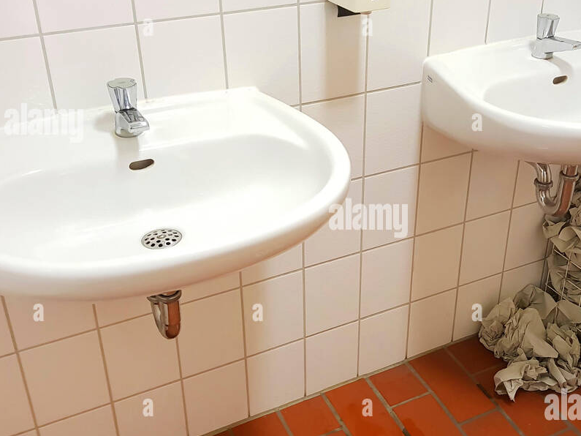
Operator: depth from camera for the wall-mounted wash basin seen at [134, 196]
(in feet) A rough figure will do.
Robot: 5ft
Operator: depth from camera for the chrome faucet seen at [126, 107]
(in feet) A rough figure will do.
Robot: 5ft
Operator: depth from camera for the surface at [414, 74]
(in feet) A rough figure will do.
Robot: 6ft
Operator: depth from camera for the surface at [529, 312]
(in feet) A rough figure will do.
Robot: 7ft
Operator: depth from camera for the surface at [426, 426]
(in feet) A rough figure will do.
Robot: 6ft
Operator: depth from camera for the surface at [528, 217]
(in feet) A rough figure will do.
Robot: 7ft
